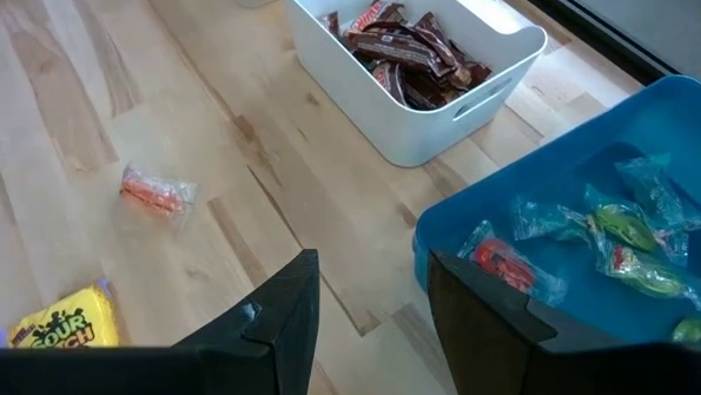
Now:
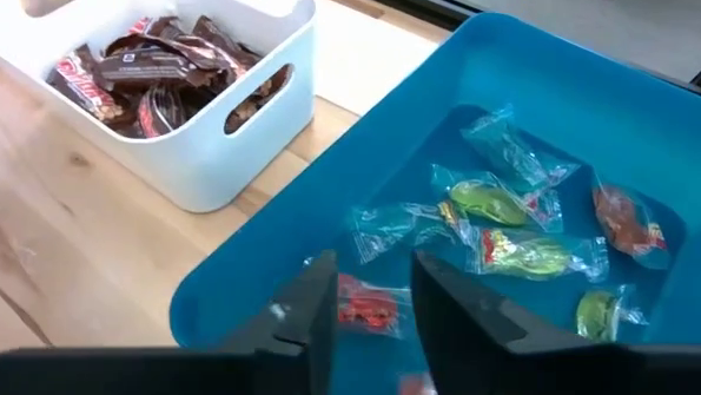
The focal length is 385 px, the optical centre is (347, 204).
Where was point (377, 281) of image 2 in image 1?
[525, 255]
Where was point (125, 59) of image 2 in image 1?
[383, 38]
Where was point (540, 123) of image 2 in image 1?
[690, 176]
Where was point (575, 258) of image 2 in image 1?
[690, 289]
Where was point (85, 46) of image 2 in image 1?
[335, 14]
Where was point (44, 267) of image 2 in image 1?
[285, 170]
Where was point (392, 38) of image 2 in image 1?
[573, 66]
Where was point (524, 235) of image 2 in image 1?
[649, 259]
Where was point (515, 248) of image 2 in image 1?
[640, 266]
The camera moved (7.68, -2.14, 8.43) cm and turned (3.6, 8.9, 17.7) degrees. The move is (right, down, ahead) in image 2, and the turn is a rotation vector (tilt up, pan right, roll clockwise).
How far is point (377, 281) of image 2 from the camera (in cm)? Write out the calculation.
Same point in image 1: (525, 255)
Lens distortion: small
Without the rotation = (525, 255) rotated by (-3.6, -8.9, -17.7) degrees = (468, 231)
Disparity in x = 468 - 377 = 91 px
Pixels from centre = 468 - 347 = 121 px
Depth = (focal length * move right - pixels from centre * move ahead) / disparity = (385 * 7.68 - 121 * 8.43) / 91 = (2956.8 - 1020.03) / 91 = 1936.77 / 91 = 21.3 cm
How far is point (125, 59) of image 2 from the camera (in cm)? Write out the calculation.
Same point in image 1: (383, 38)
Lens distortion: small
Without the rotation = (383, 38) rotated by (-3.6, -8.9, -17.7) degrees = (276, 71)
Disparity in x = 276 - 125 = 151 px
Pixels from centre = 276 - 347 = -71 px
Depth = (focal length * move right - pixels from centre * move ahead) / disparity = (385 * 7.68 - (-71) * 8.43) / 151 = (2956.8 - (-598.53)) / 151 = 3555.33 / 151 = 23.5 cm
